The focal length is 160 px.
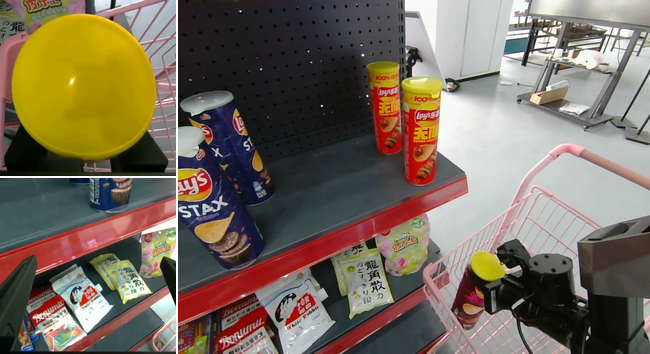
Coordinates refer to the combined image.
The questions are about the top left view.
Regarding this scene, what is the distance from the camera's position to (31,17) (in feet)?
1.076

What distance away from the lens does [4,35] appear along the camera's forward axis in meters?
0.406

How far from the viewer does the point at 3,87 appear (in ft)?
0.540

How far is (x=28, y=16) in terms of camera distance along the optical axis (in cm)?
32.7

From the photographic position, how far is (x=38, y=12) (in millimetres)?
318

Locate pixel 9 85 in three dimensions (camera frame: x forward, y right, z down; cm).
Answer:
(17.3, -9.0, -0.3)

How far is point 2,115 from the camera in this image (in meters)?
0.159

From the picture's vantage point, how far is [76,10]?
318 millimetres

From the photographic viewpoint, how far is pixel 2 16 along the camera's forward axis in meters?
0.425

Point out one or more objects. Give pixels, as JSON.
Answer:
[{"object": "yellow lid", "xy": [83, 85]}]
